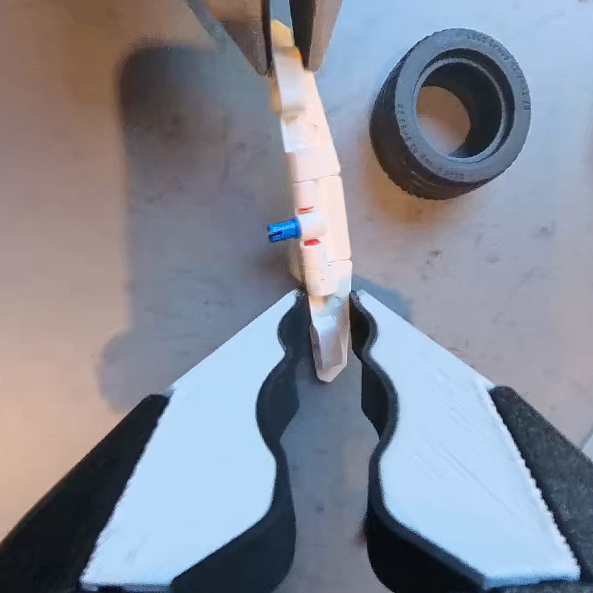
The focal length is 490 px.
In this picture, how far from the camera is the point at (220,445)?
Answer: 8.2 centimeters.
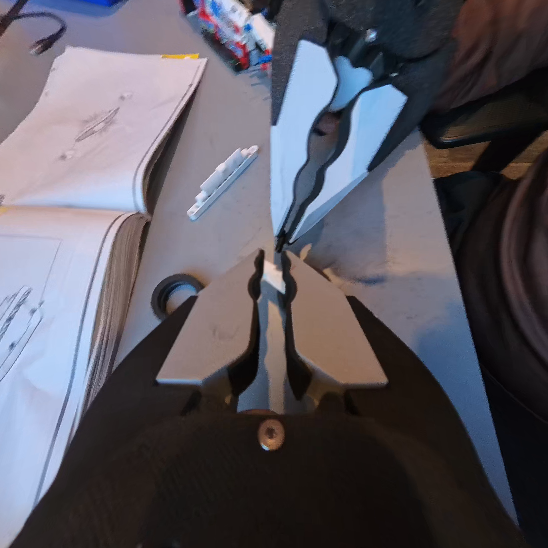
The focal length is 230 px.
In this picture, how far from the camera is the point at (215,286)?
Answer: 10.0 centimeters.
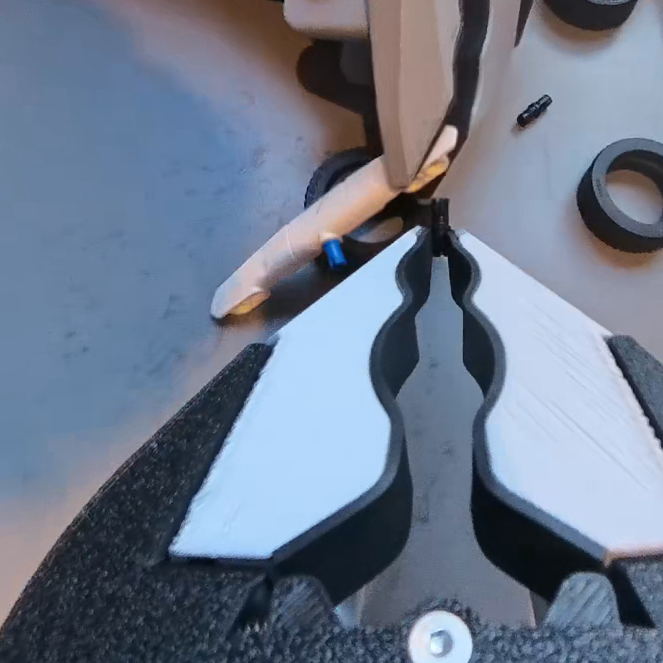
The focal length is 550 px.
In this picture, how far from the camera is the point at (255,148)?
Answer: 21.0 centimeters.
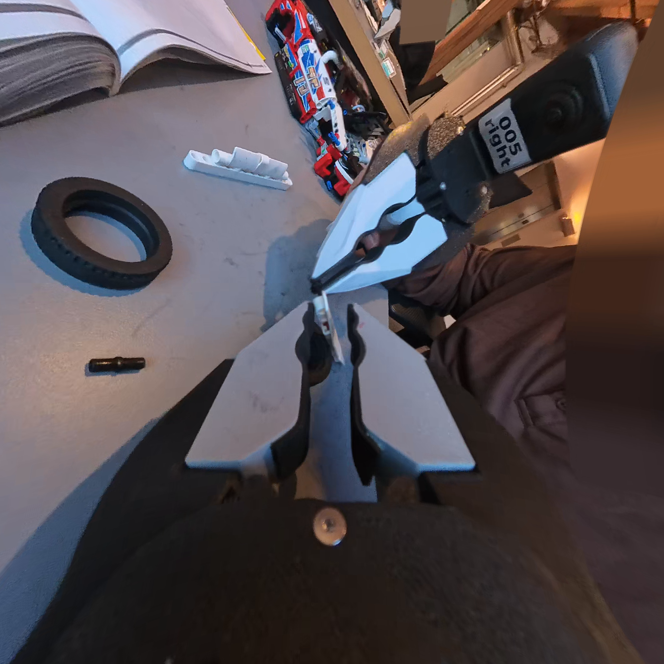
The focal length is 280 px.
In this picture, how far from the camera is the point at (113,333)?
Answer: 10.8 centimeters.
